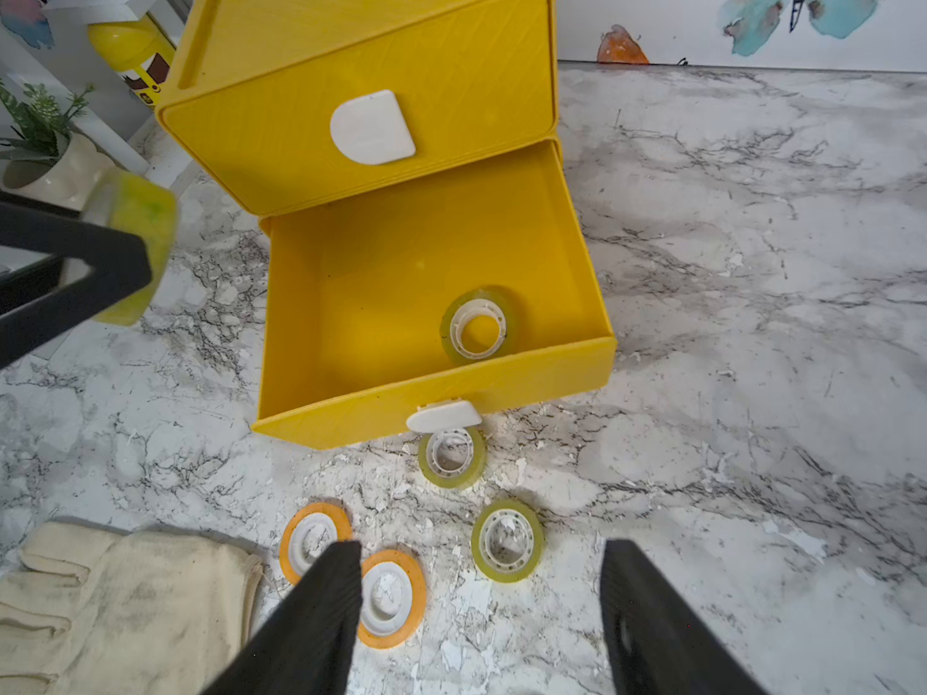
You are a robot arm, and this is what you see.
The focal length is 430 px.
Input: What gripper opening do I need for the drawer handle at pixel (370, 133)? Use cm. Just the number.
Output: 3.7
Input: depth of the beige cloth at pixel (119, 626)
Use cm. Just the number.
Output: 31.7
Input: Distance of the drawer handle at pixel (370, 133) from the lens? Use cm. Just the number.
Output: 20.9
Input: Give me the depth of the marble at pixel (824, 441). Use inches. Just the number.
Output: 10.8
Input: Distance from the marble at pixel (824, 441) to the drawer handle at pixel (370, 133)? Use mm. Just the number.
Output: 325
